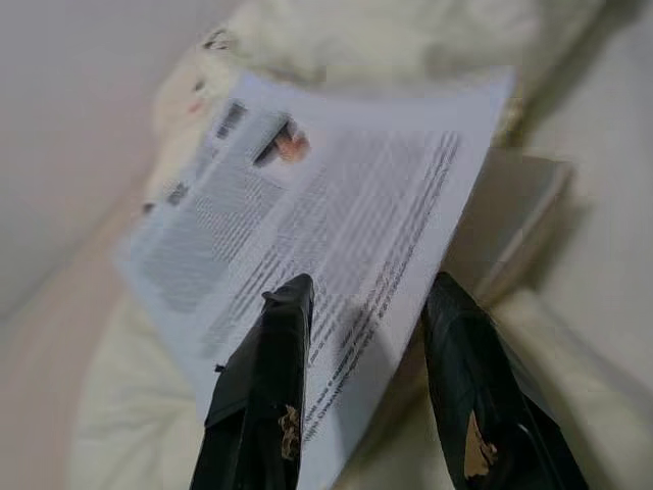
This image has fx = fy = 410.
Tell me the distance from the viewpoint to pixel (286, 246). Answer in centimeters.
17.7 cm.
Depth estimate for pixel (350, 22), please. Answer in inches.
I'd say 8.2 in.
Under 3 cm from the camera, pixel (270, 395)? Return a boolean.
False
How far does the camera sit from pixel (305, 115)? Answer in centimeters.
About 21.7 cm from the camera.
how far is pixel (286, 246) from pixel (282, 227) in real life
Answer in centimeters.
Estimated: 1.3 cm.
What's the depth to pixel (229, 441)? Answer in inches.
Roughly 2.6 in from the viewpoint.
